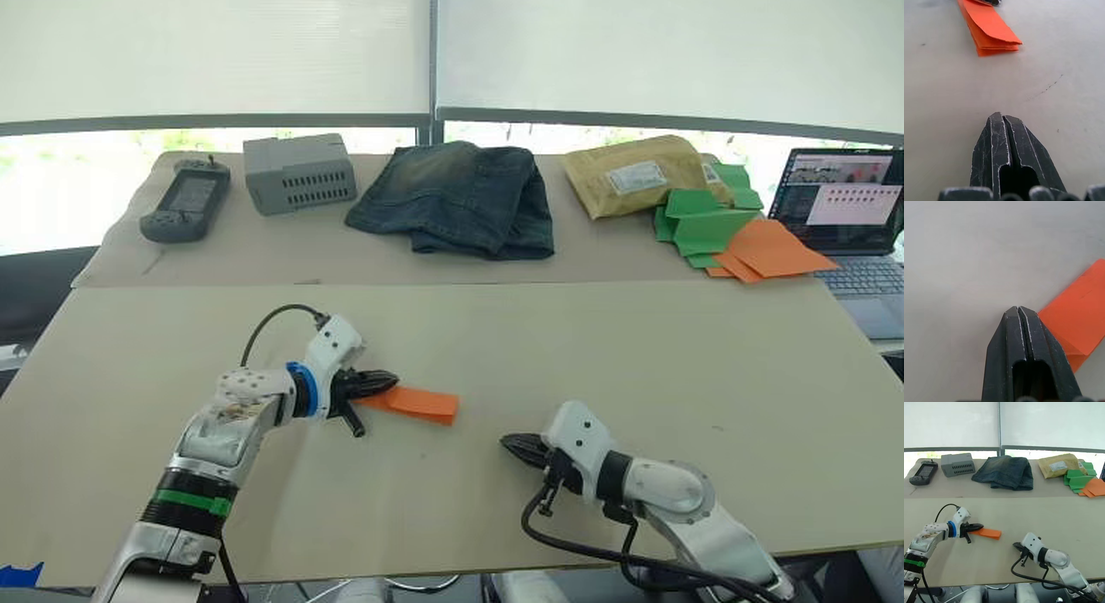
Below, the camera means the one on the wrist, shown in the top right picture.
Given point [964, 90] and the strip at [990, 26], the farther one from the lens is the strip at [990, 26].
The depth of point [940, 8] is one hundred seventy-nine millimetres.
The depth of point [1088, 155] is one hundred two millimetres.
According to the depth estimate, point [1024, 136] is seventy-one millimetres from the camera.
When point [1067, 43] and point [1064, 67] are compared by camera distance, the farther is point [1067, 43].
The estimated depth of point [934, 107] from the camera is one hundred ten millimetres.
